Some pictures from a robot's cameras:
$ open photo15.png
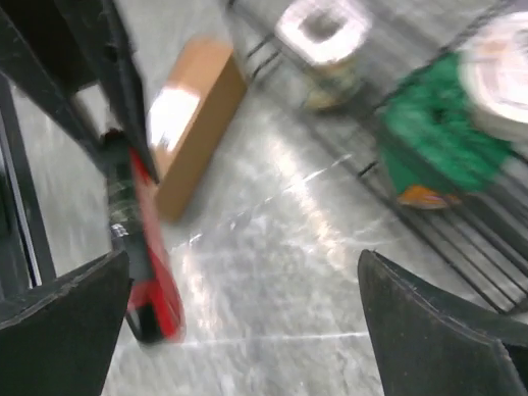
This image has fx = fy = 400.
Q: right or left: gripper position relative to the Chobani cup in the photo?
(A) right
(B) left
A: B
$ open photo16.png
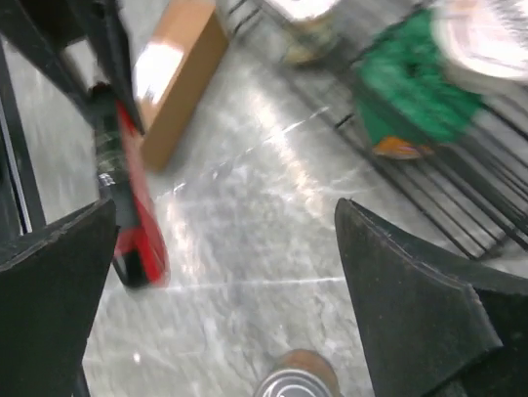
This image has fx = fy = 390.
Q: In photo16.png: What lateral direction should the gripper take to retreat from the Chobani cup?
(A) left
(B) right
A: A
